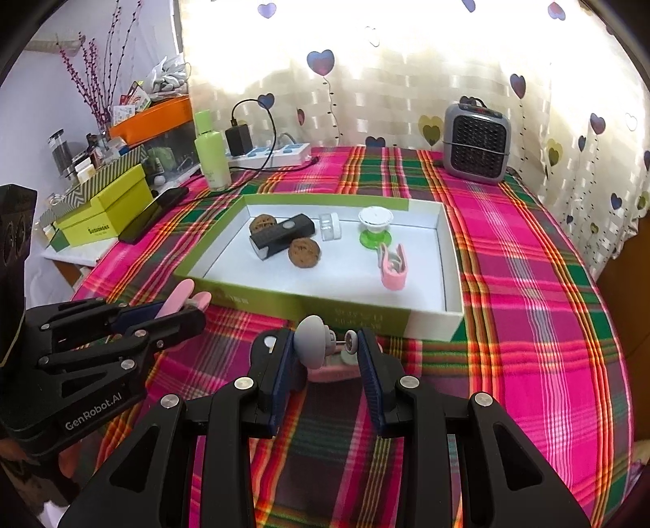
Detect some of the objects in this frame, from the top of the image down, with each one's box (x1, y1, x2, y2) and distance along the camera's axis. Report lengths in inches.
1. gray portable heater: [443, 103, 511, 184], 11.8 in
2. green bottle: [194, 110, 232, 190], 14.1 in
3. clear plastic container: [143, 121, 199, 186], 19.7 in
4. black rectangular device: [225, 124, 253, 157], 17.9 in
5. white power strip: [226, 143, 311, 169], 17.1 in
6. black rectangular device: [119, 186, 188, 245], 15.5 in
7. clear plastic container: [319, 213, 342, 242], 9.8 in
8. brown cookie: [249, 214, 277, 234], 10.3 in
9. black rectangular device: [250, 214, 315, 260], 9.5 in
10. green round object: [360, 230, 392, 250], 9.8 in
11. brown cookie: [288, 238, 321, 268], 8.8 in
12. pink clip: [377, 243, 408, 291], 8.2 in
13. pink clip: [156, 279, 211, 318], 5.5 in
14. pink clip: [307, 352, 360, 383], 5.7 in

